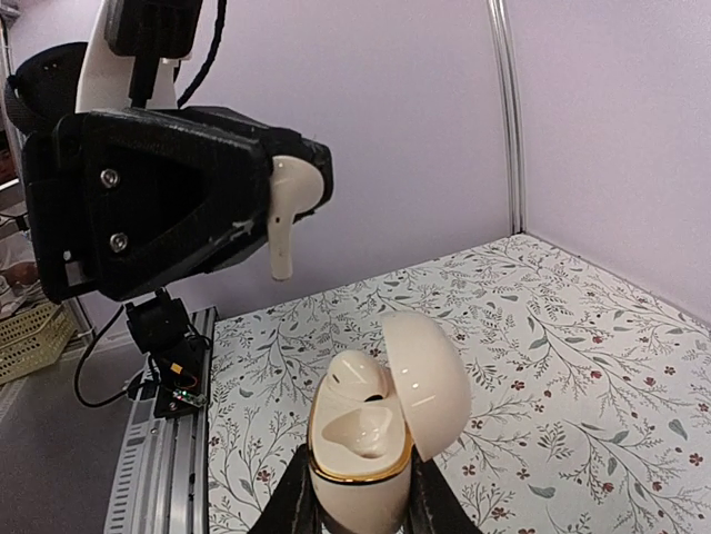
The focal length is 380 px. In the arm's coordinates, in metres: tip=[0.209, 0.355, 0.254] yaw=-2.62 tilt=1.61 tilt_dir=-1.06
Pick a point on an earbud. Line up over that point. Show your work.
Earbud: at (357, 377)
Where the gripper would land: (361, 459)
Error right in the image: about 0.003 m
Error up in the image: about 0.005 m
Image right, in the arm's axes = (cos(yaw), sin(yaw)) = (cos(-2.62), sin(-2.62)) = (-0.867, -0.498)
Image up, in the arm's axes = (-sin(yaw), cos(yaw)) = (0.498, -0.867)
Move = error right * image right + error up * image up = 0.003 * (-0.867, -0.498) + 0.005 * (0.498, -0.867) = (0.000, -0.006) m
Goal = tip + move = (0.209, 0.355) + (0.000, -0.006) = (0.209, 0.349) m
Length of the move = sqrt(0.000^2 + (-0.006)^2) = 0.006 m
Lined up to begin with (within 0.02 m)? 0.006 < 0.02, so yes
